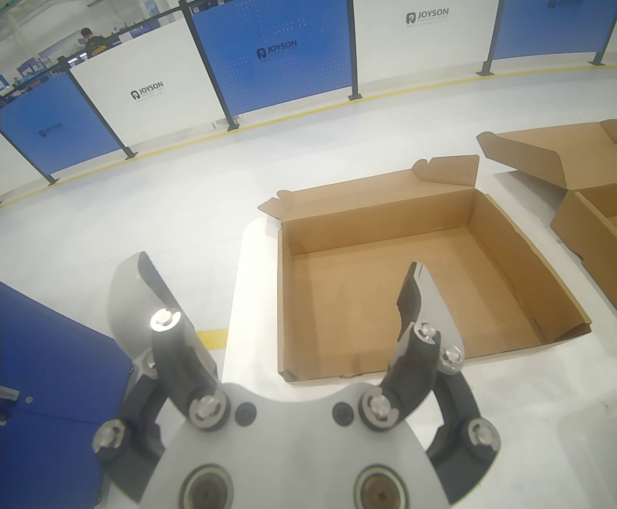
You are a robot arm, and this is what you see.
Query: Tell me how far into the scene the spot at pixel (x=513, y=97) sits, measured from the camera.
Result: 205cm.
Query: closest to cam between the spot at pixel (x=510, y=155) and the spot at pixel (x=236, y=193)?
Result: The spot at pixel (x=510, y=155).
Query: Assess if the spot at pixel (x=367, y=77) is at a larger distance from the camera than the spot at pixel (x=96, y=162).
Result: Nope.
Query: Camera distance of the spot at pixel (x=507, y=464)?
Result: 20cm.
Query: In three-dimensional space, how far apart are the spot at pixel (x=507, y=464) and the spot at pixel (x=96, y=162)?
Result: 482cm.
